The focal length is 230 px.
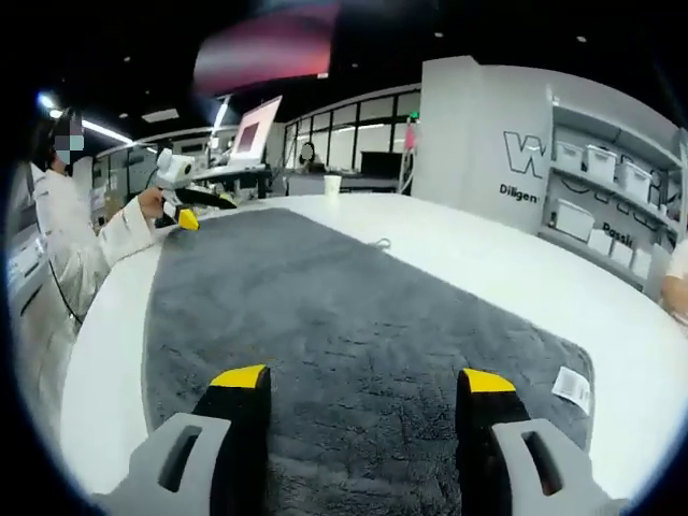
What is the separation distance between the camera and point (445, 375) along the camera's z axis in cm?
14.3

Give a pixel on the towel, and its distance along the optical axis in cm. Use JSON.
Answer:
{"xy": [323, 311], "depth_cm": 20.7}

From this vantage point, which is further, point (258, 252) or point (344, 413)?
point (258, 252)

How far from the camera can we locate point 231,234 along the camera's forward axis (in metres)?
0.390

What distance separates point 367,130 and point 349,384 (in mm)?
4713

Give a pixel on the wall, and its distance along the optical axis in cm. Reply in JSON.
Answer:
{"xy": [474, 130], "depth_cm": 204.8}

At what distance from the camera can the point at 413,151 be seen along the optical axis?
247.0 cm

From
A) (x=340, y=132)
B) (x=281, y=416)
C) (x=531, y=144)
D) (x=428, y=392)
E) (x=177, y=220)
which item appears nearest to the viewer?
(x=281, y=416)

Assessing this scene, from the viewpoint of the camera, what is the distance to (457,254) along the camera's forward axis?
38.9 centimetres

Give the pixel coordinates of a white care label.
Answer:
(572, 387)

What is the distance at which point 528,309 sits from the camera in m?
0.229

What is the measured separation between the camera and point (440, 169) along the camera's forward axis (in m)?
2.485

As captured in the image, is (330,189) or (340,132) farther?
(340,132)

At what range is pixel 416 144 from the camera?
2513mm

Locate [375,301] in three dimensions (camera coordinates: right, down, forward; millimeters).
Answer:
(20, 34, 228)

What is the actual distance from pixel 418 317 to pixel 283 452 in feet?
0.537

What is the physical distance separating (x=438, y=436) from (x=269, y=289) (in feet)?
0.681

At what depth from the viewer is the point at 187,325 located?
162 millimetres

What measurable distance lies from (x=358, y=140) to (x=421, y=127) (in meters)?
2.070

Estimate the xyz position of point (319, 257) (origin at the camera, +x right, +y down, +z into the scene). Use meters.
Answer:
(-0.051, -0.015, 0.319)
